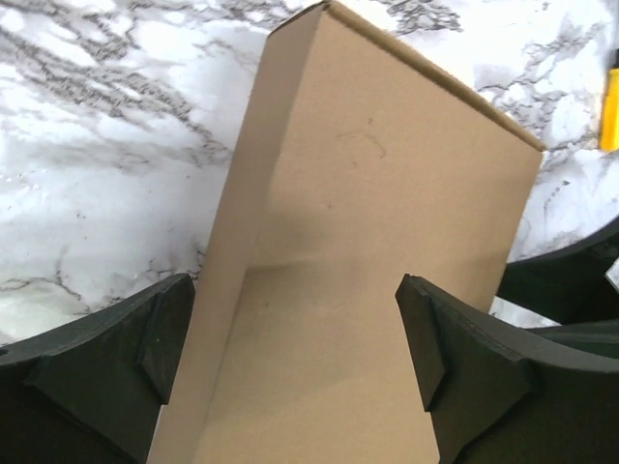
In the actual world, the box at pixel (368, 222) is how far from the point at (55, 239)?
The distance of the box at pixel (368, 222) from the point at (55, 239) is about 5.8 in.
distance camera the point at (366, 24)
In this image, the depth of the point at (366, 24) is roughly 6.3 in.
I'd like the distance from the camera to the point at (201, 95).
In camera coordinates, the point at (201, 95) has a depth of 7.6 in.
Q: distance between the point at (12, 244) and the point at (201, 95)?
The straight-line distance between the point at (12, 244) and the point at (201, 95) is 4.4 in.
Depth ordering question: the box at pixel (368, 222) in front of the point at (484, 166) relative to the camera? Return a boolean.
True
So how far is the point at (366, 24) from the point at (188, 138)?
The point at (188, 138) lies at a distance from the point at (366, 24) of about 4.0 in.
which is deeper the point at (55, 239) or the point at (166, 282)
Between the point at (166, 282) and the point at (55, 239), the one that lies farther from the camera is the point at (55, 239).
